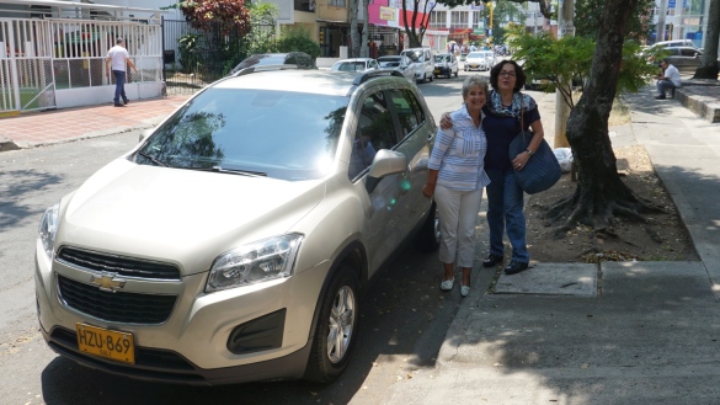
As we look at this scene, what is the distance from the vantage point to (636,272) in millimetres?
5849

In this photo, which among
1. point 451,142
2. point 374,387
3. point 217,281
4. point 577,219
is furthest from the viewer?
point 577,219

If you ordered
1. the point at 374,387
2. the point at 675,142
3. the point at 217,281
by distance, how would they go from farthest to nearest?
the point at 675,142 > the point at 374,387 > the point at 217,281

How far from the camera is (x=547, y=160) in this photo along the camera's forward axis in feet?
19.2

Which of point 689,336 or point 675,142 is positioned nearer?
point 689,336

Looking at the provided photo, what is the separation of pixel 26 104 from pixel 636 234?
14.9 metres

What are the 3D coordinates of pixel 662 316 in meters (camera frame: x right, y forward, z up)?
(2.06, 4.91, -0.78)

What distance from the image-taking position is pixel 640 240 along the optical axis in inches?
269

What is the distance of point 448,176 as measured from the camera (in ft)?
18.0

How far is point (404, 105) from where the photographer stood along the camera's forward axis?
6.30 meters

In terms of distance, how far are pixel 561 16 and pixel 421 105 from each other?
6201 mm

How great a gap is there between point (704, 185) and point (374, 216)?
226 inches

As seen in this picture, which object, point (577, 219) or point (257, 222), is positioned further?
point (577, 219)

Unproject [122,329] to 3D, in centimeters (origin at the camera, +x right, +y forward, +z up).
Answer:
(-121, 368, -64)

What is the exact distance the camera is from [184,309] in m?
3.60

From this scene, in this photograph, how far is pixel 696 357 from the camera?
14.0 feet

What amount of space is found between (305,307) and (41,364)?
6.28 feet

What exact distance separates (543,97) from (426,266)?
768 inches

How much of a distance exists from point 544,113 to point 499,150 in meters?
14.2

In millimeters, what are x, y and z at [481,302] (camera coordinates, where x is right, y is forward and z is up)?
(939, 5566, -767)

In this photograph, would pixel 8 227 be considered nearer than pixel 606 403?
No

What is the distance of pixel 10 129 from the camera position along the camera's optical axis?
1459 cm

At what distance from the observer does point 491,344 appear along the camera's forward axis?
4.76 meters
